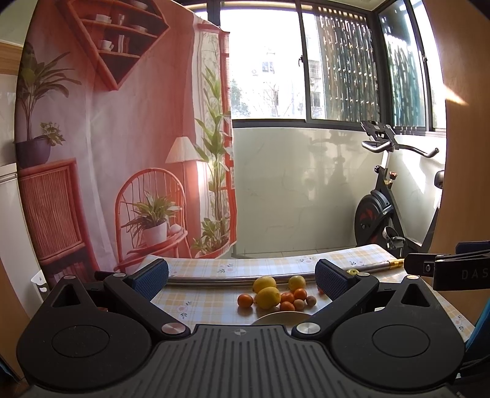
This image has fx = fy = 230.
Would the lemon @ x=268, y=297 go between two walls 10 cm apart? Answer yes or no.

yes

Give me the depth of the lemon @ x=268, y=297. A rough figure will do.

The depth is 52 cm.

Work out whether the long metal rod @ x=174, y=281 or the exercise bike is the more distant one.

The exercise bike, I'd say.

